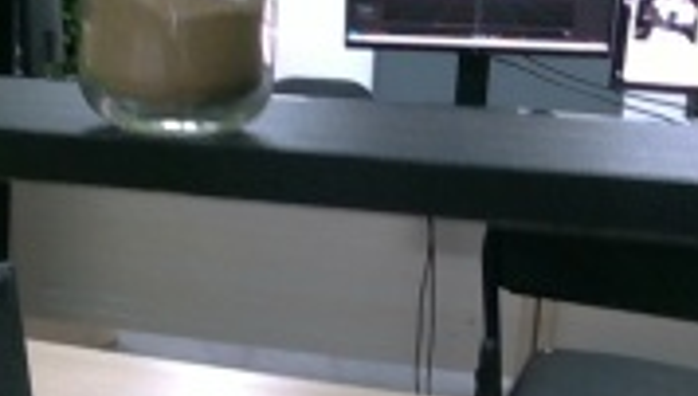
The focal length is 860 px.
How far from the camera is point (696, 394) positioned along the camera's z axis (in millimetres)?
1155

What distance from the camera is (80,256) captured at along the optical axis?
5.945 ft

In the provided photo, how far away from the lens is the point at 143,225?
5.798 ft

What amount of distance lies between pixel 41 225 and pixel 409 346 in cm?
82.2

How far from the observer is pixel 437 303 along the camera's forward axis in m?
1.660

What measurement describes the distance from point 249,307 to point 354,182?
155.2 centimetres

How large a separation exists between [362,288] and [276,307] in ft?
0.615

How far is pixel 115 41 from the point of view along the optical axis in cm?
24.2

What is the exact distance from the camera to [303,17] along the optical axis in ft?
15.852

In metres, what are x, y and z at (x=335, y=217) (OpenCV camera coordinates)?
(-0.026, 0.040, 1.675)

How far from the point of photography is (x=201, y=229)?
1740mm

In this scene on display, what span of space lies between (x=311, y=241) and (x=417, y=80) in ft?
9.984

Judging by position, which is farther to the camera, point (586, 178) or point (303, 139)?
point (303, 139)

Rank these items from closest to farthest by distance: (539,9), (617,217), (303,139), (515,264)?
1. (617,217)
2. (303,139)
3. (515,264)
4. (539,9)

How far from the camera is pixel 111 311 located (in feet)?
5.965

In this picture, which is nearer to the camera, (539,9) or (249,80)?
(249,80)

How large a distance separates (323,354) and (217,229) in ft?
1.102

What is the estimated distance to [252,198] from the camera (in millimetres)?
236

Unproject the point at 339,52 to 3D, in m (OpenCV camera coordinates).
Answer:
(-0.053, -0.808, 4.817)

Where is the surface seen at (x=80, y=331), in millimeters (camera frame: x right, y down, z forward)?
(-571, 285, 1810)

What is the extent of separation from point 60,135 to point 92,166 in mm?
13

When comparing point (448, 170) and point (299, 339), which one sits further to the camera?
point (299, 339)

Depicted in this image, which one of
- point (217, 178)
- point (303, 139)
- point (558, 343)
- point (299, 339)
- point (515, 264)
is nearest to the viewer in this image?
point (217, 178)
